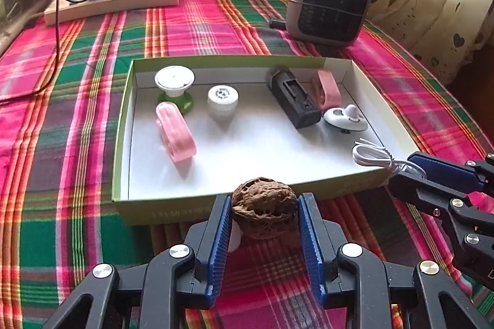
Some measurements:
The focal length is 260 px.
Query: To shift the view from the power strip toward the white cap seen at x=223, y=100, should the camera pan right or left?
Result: right
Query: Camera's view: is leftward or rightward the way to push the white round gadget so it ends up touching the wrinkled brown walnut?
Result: leftward
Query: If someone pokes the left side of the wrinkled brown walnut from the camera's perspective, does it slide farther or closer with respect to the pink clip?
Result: farther
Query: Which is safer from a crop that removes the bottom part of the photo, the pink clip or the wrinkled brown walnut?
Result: the pink clip
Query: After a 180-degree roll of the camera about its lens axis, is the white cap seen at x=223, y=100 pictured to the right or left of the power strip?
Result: left
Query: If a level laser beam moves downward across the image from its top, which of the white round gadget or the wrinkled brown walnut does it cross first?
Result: the white round gadget
